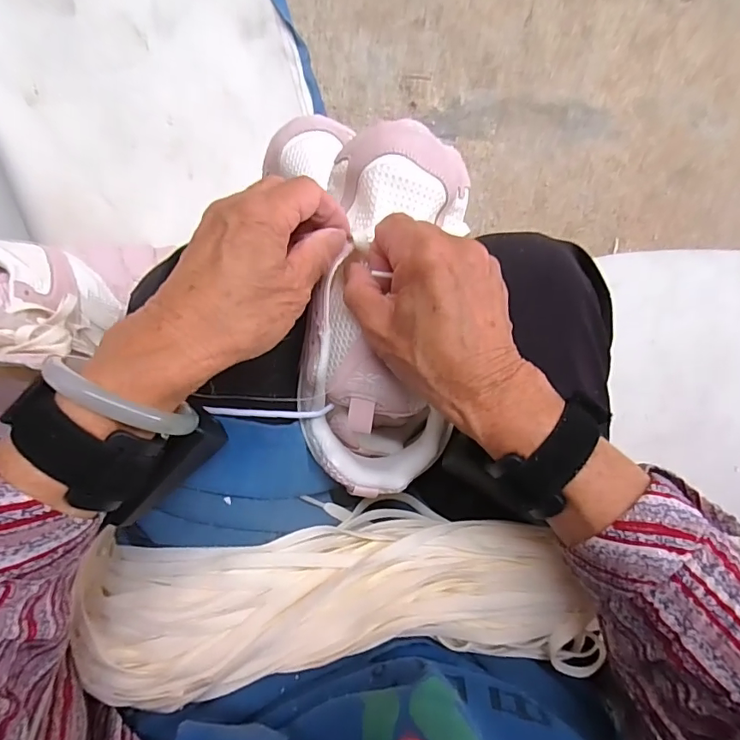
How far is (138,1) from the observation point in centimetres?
73.3

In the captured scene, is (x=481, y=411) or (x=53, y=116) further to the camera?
(x=53, y=116)

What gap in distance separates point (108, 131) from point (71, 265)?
0.378 m

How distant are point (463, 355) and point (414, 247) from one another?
5.8 cm

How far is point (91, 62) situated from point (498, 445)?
80.9 centimetres

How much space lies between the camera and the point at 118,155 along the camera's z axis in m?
0.701

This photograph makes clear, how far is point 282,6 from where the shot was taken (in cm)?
75.1

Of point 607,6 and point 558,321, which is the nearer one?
point 558,321

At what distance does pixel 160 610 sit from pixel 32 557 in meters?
0.109

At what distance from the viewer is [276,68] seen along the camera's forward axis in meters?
0.740

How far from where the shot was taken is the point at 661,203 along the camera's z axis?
81.3 cm

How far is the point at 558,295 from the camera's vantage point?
318 millimetres

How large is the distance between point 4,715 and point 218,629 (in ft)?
0.324

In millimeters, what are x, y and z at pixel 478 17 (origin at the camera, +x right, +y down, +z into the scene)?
(172, -558, 780)

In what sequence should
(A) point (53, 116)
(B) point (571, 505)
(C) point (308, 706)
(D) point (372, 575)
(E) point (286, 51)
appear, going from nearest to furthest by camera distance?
(B) point (571, 505), (C) point (308, 706), (D) point (372, 575), (A) point (53, 116), (E) point (286, 51)

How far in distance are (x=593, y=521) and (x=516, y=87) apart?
0.770 m

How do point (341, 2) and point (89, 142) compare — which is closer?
point (89, 142)

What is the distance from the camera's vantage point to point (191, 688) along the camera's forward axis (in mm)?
273

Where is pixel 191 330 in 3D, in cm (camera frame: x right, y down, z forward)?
(-7.6, -1.7, 21.0)

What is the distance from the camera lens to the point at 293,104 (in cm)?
74.0

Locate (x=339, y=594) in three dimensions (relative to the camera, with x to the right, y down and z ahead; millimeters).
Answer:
(-18, 134, 294)

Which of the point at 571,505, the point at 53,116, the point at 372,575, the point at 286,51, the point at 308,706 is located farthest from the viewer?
the point at 286,51

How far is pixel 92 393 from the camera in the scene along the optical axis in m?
0.194
